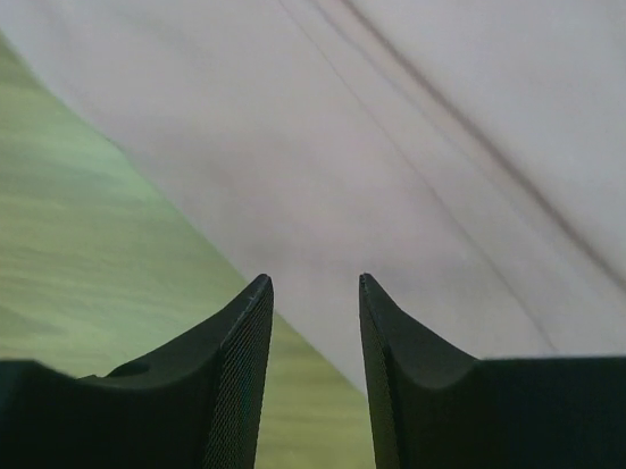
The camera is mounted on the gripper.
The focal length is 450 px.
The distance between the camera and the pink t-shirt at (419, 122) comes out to 8.6 inches.
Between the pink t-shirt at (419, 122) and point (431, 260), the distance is 2.7 inches.
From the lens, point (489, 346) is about 9.0 inches away.
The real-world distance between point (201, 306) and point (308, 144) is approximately 3.9 inches.
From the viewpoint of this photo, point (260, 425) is 9.3 inches away.
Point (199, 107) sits 8.7 inches from the camera.
